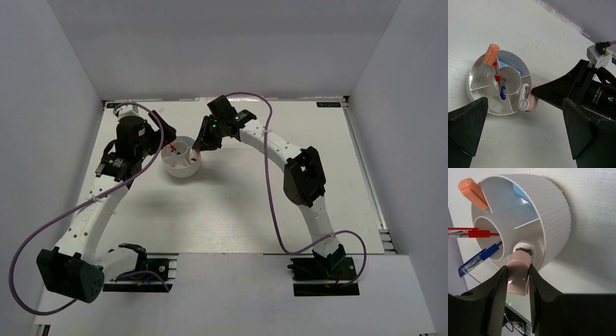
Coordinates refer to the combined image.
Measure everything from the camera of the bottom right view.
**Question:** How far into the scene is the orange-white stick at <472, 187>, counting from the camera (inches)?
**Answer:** I'd estimate 6.7 inches.

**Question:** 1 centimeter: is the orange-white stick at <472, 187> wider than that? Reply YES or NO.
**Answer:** YES

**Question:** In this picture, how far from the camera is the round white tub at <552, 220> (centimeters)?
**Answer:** About 15.7 centimeters.

